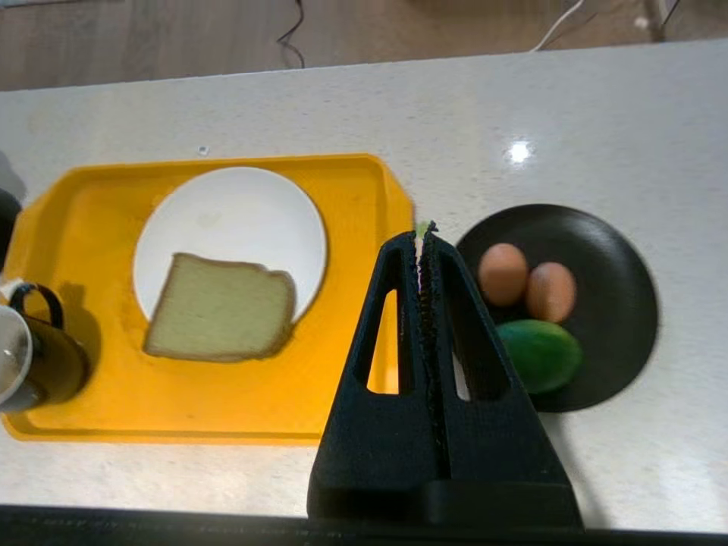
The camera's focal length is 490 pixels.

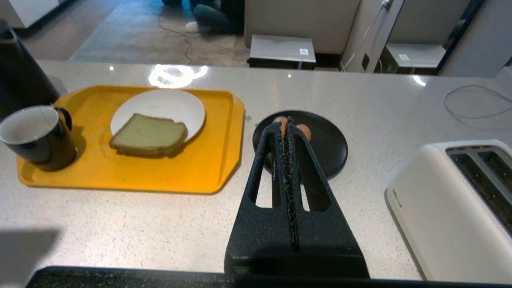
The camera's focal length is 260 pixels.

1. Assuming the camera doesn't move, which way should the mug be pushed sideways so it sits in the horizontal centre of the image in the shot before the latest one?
right
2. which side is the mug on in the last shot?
left
